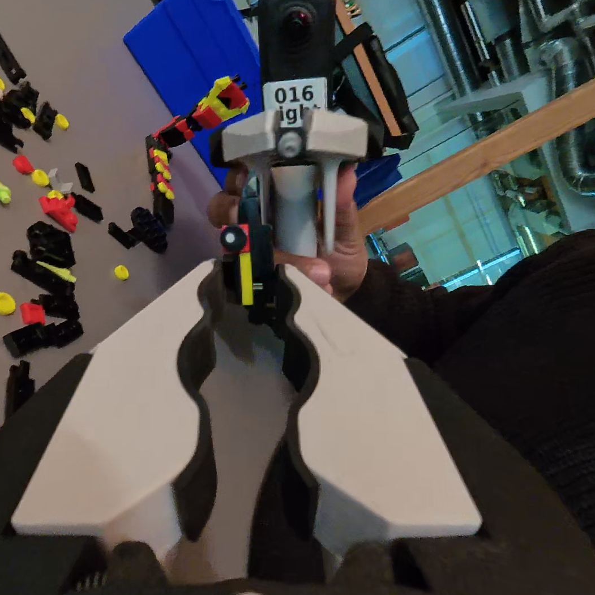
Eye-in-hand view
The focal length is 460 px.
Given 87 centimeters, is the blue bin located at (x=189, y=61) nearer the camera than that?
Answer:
yes
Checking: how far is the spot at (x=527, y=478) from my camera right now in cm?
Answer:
7.4
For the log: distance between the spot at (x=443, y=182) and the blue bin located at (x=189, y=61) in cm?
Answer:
269.6
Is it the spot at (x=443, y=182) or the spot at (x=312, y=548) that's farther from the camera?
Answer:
spot at (x=443, y=182)
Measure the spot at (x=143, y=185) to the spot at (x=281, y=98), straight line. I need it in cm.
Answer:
11.4
